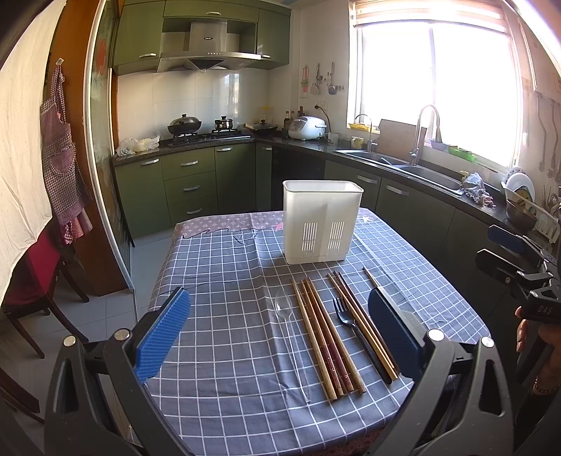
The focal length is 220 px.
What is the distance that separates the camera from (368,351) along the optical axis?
9.92 inches

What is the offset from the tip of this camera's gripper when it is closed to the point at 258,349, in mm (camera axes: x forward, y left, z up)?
(131, 28, -128)

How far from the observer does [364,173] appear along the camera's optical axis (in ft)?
3.33

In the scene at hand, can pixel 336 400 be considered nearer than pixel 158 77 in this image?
Yes

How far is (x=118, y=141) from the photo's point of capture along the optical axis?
4.893ft

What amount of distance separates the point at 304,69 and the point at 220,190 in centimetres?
148.8

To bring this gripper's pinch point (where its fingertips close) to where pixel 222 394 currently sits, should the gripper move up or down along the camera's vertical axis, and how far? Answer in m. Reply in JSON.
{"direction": "down", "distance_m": 0.163}

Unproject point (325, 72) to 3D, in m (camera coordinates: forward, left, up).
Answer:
(1.551, -0.430, 1.433)

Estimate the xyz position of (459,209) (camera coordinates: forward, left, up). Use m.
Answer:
(0.636, -0.726, 0.083)

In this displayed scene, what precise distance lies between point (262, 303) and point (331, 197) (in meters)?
0.21

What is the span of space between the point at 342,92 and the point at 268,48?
89.0 centimetres

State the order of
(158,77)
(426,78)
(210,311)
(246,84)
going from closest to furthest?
(210,311) < (426,78) < (158,77) < (246,84)

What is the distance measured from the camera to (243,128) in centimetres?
214.8

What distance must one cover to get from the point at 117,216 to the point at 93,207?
0.47 metres

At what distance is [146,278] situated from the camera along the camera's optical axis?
1306 mm

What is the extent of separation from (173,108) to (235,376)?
2.26 m

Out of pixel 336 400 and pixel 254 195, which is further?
pixel 254 195

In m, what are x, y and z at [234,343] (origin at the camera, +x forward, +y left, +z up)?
(0.268, 0.061, -0.158)

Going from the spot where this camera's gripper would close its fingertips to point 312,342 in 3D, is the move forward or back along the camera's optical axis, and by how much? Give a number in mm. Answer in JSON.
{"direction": "forward", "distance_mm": 139}

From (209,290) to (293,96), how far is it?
217.2 centimetres

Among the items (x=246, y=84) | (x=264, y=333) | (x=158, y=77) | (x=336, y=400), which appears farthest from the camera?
(x=246, y=84)

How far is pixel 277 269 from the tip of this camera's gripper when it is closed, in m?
0.29

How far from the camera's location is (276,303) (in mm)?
337

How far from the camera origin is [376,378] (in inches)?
8.33

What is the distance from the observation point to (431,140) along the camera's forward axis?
3.486ft

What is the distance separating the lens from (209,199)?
6.085 feet

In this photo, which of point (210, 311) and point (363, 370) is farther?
point (210, 311)
